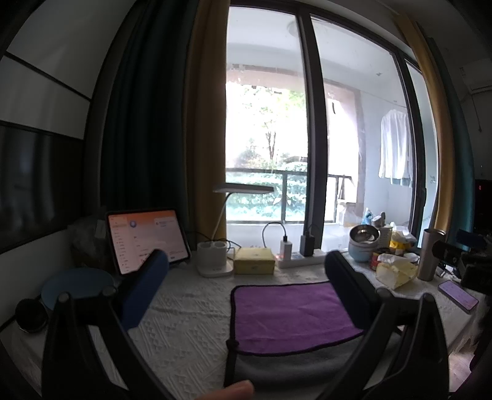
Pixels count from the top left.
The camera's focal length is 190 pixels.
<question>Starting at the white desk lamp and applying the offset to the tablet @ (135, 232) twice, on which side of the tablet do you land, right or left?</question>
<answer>left</answer>
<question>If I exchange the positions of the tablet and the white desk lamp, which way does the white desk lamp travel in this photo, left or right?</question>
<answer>left</answer>
